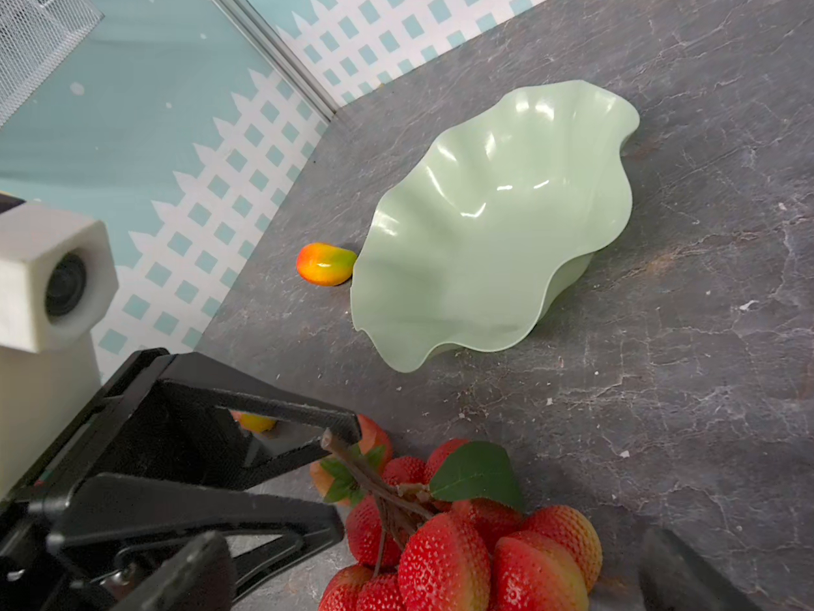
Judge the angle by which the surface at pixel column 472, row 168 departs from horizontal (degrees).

58 deg

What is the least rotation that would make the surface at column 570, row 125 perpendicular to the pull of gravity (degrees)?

52 deg

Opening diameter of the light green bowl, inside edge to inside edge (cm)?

20.7 centimeters

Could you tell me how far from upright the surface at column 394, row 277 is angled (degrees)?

33 deg

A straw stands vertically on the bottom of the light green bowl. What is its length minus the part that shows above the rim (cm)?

5.8 centimeters

